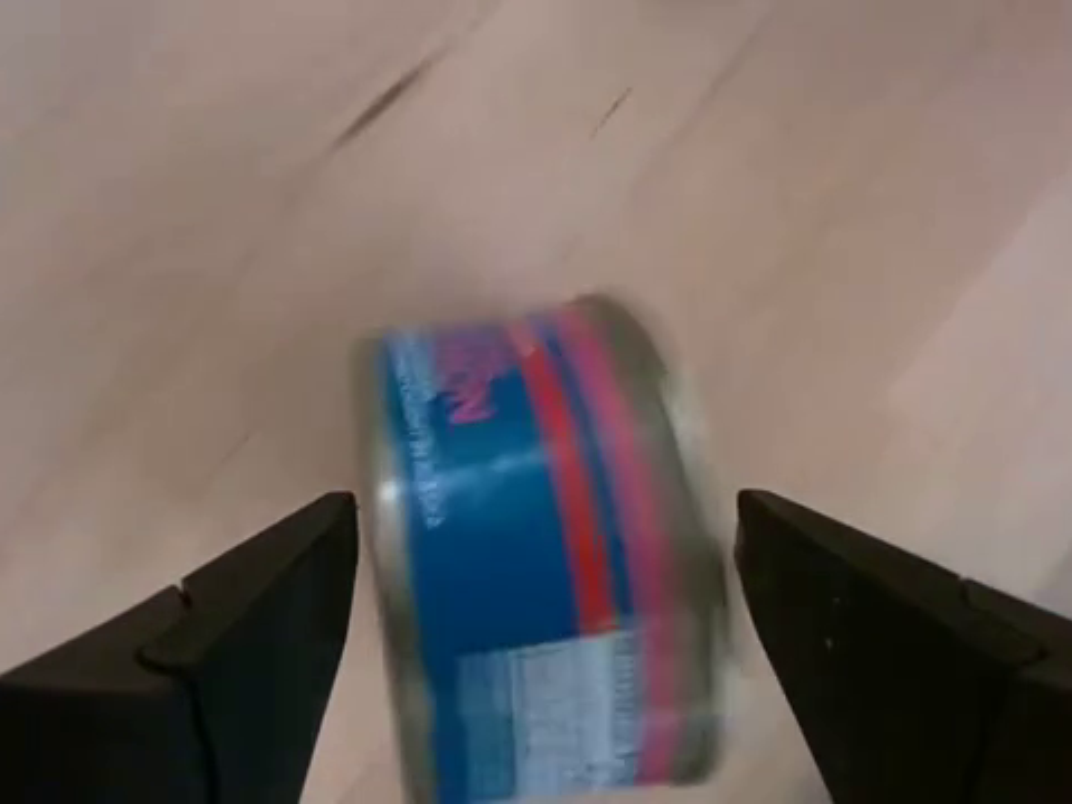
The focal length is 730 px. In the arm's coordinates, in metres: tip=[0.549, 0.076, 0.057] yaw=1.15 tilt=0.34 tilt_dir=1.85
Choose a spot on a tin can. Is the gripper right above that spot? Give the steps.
Tin can: at (536, 556)
Where the gripper would land: (556, 522)
Error right in the image: about -0.006 m
Error up in the image: about -0.002 m
Image right, in the arm's axes = (cos(yaw), sin(yaw)) = (cos(1.15), sin(1.15)) = (0.408, 0.913)
Image up, in the arm's axes = (-sin(yaw), cos(yaw)) = (-0.913, 0.408)
Move = error right * image right + error up * image up = -0.006 * (0.408, 0.913) + (-0.002) * (-0.913, 0.408) = (-0.001, -0.006) m
New position = tip + move = (0.549, 0.076) + (-0.001, -0.006) = (0.548, 0.070) m
Distance to move = sqrt((-0.001)^2 + (-0.006)^2) = 0.006 m
Lined up (within 0.02 m)? 0.006 < 0.02, so yes
